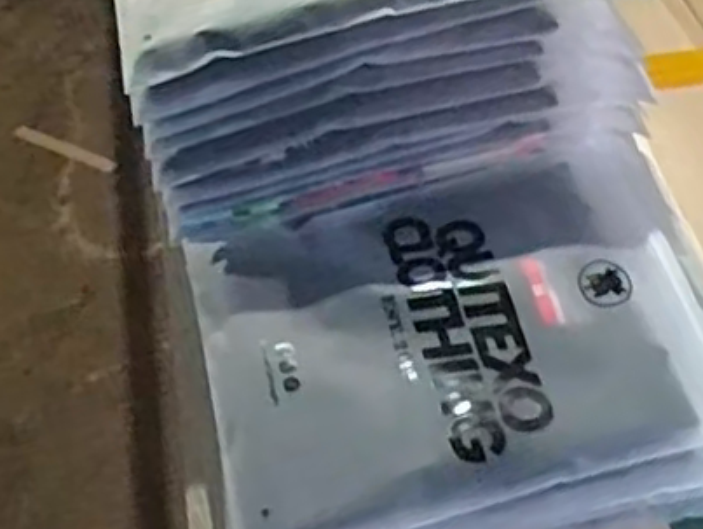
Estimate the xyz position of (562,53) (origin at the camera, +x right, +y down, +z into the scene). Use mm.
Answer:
(147, -147, 702)

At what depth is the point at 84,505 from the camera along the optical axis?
5.519 ft

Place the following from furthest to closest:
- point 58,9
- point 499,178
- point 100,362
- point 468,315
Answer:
point 58,9 > point 100,362 > point 499,178 > point 468,315

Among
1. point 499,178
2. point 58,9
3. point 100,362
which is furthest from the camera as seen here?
point 58,9

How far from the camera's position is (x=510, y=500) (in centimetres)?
61.2

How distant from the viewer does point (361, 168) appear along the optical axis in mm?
740

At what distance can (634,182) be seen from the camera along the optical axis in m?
0.75

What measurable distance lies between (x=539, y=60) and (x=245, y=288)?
10.00 inches

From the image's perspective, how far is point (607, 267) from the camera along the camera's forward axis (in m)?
0.68

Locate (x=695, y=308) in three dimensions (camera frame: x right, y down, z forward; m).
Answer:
(0.231, 0.029, 0.677)

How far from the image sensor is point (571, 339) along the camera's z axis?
66.7 cm

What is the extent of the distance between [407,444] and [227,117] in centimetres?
24.6

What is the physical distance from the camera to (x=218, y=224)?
0.76 m

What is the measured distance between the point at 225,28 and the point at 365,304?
0.20 metres

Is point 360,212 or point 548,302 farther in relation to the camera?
point 360,212

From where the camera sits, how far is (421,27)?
0.67m

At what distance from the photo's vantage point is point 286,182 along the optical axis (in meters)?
0.74

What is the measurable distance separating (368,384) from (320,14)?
0.771ft

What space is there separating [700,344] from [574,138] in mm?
175

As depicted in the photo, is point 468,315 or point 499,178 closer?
point 468,315

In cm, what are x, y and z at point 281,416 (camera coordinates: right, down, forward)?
(-4.1, 9.2, 64.4)

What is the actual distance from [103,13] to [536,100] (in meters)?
1.69
